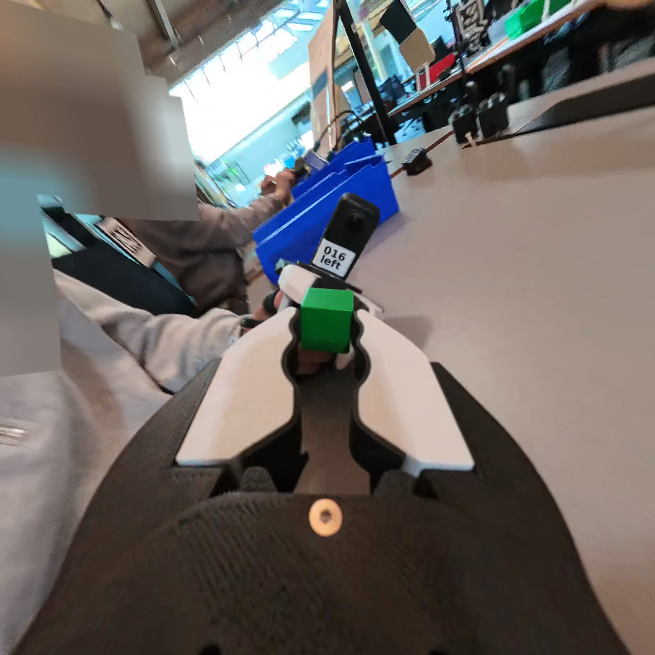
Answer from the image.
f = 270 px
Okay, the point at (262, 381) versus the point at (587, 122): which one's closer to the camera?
The point at (262, 381).
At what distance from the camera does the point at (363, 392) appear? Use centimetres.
8.3 cm.
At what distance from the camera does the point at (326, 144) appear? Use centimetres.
117.4 cm.
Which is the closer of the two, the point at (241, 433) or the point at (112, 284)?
The point at (241, 433).
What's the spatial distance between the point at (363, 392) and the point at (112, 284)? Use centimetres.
128.3 cm.
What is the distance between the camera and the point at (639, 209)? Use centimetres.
22.7 cm.
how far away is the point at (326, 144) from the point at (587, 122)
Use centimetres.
100.5 cm.
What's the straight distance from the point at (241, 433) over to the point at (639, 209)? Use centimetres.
34.3 cm.
